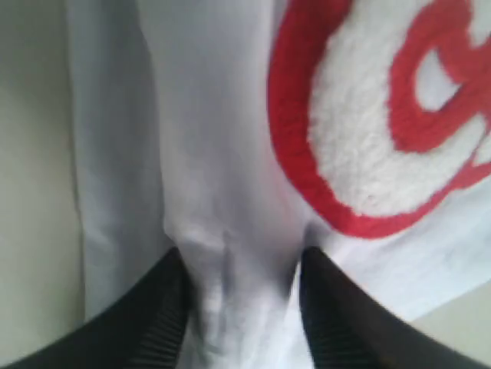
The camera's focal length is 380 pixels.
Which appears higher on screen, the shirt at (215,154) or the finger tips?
the shirt at (215,154)
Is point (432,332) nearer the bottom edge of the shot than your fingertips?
yes
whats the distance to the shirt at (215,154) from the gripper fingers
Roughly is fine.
4 cm
